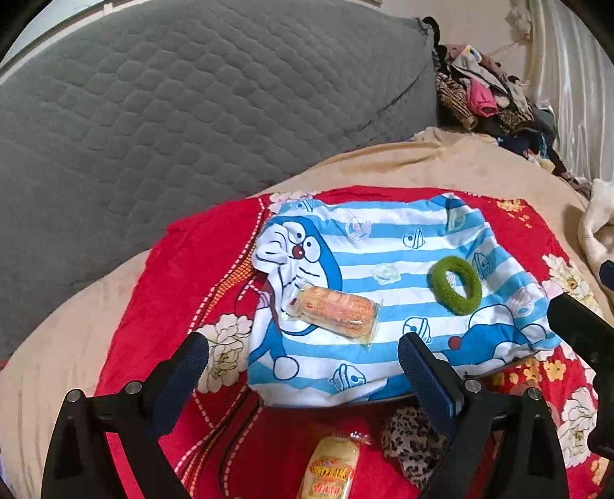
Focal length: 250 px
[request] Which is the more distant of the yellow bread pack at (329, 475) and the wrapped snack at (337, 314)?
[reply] wrapped snack
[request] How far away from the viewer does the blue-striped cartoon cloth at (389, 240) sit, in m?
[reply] 0.339
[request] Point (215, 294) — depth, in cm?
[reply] 29.9
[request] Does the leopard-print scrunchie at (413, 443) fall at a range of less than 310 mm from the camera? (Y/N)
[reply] Y
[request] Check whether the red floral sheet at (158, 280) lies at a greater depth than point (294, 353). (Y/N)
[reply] Y
